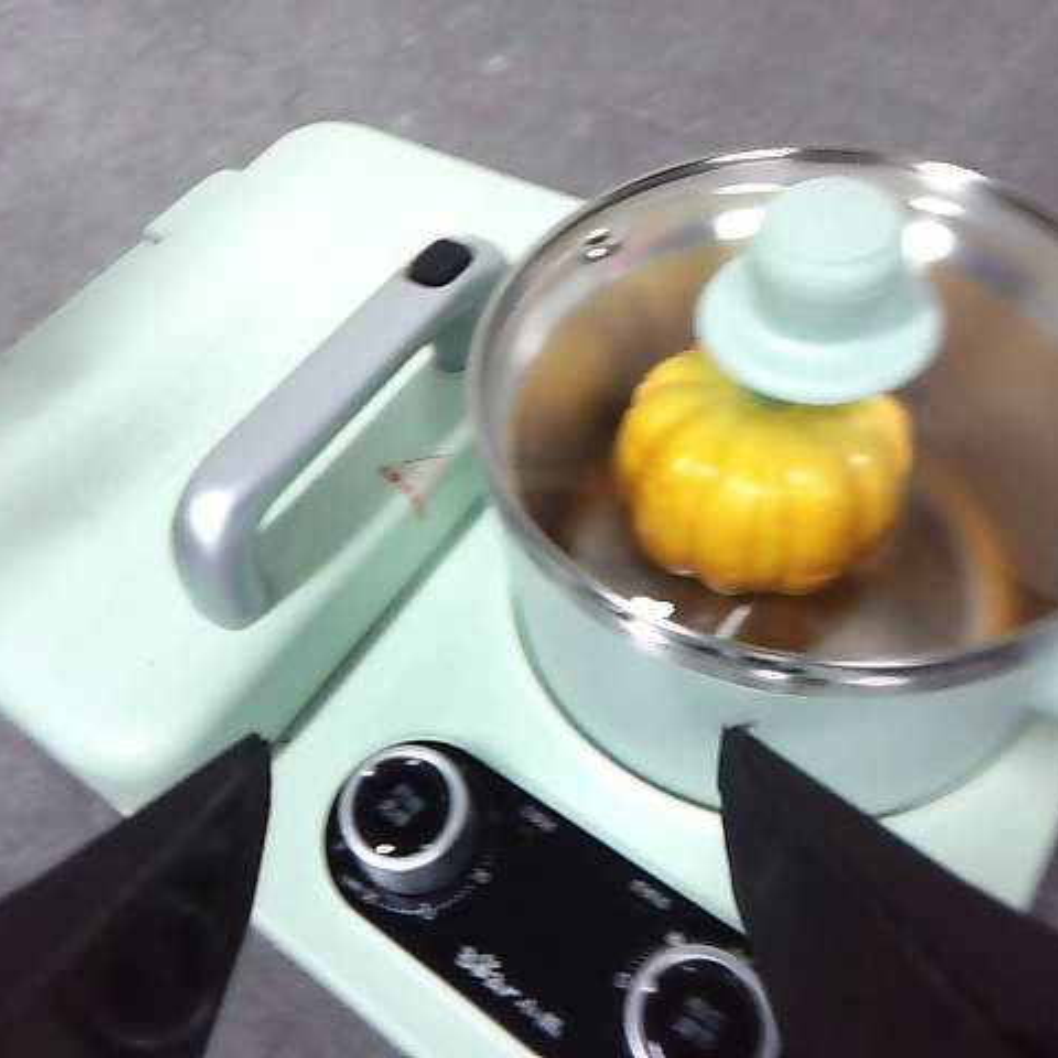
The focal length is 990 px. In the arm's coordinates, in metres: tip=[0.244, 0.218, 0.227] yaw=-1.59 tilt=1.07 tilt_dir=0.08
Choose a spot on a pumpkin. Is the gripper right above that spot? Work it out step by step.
Pumpkin: at (763, 470)
Where the gripper would land: (602, 1040)
Error right in the image: about 0.056 m
Error up in the image: about 0.125 m
Image right, in the arm's axes = (cos(yaw), sin(yaw)) = (cos(-1.59), sin(-1.59)) = (-0.019, -1.000)
Image up, in the arm's axes = (-sin(yaw), cos(yaw)) = (1.000, -0.019)
Move = error right * image right + error up * image up = 0.056 * (-0.019, -1.000) + 0.125 * (1.000, -0.019) = (0.124, -0.058) m
New position = tip + move = (0.244, 0.218) + (0.124, -0.058) = (0.368, 0.160) m
Length of the move = sqrt(0.124^2 + (-0.058)^2) = 0.137 m
Lined up (within 0.02 m)? 0.137 >= 0.02, so no
